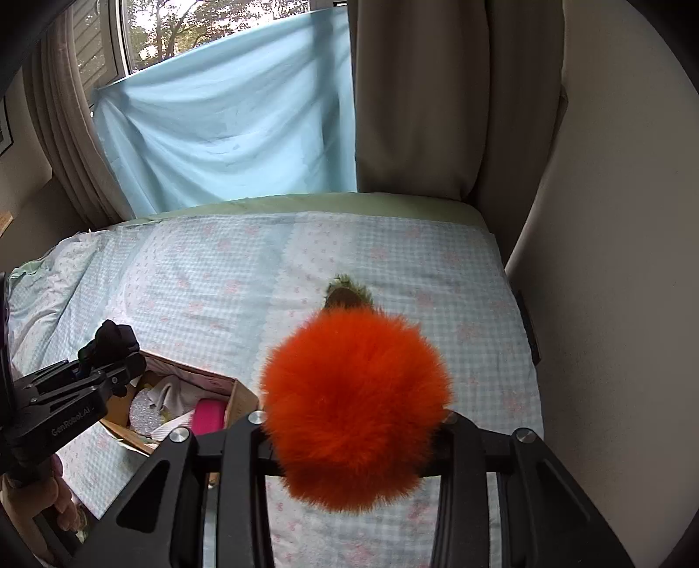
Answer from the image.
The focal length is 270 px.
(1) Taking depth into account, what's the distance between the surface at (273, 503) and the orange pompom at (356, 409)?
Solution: 0.408m
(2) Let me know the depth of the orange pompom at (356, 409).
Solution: 0.067m
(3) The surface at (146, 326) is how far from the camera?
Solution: 0.540m
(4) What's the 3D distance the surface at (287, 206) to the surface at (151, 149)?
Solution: 0.822m
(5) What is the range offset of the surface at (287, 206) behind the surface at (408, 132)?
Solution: 0.160m
